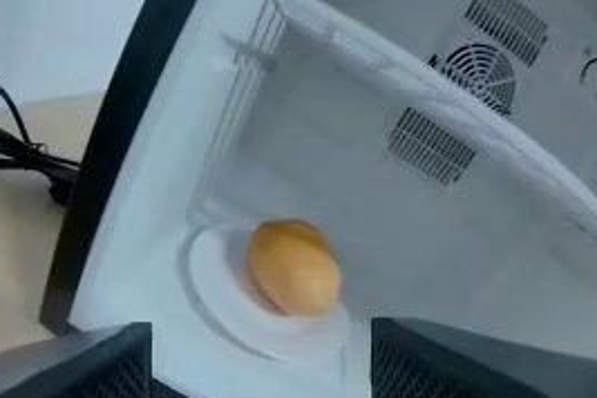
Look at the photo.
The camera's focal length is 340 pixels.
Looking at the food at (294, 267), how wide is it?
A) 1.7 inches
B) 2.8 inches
B) 2.8 inches
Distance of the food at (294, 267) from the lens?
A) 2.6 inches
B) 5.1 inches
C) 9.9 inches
C) 9.9 inches
